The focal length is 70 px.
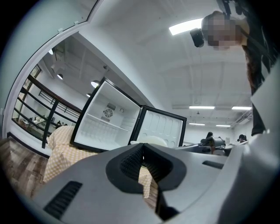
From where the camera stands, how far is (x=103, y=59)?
1125 mm

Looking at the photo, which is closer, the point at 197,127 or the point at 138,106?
the point at 138,106

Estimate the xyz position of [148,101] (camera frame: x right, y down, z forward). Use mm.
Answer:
(257, -365, 2338)

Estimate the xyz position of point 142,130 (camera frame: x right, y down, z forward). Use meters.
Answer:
(0.016, 0.154, 0.517)

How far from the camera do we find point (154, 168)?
7.5cm

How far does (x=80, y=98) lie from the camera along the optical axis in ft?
9.237

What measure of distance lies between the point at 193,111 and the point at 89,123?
5.461 m

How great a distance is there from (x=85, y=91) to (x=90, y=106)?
3.819 metres

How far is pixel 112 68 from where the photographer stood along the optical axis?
133.9 centimetres

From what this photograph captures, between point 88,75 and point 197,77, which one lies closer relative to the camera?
point 197,77

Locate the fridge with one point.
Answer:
[103,120]

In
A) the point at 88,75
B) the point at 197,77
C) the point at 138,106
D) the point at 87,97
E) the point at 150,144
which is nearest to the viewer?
the point at 150,144

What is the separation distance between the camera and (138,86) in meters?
1.825

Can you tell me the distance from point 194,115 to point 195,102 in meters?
1.520

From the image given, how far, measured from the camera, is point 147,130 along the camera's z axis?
1.694ft

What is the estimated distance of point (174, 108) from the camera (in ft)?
14.578

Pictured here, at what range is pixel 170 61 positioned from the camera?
6.793 feet

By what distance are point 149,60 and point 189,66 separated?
5.228ft
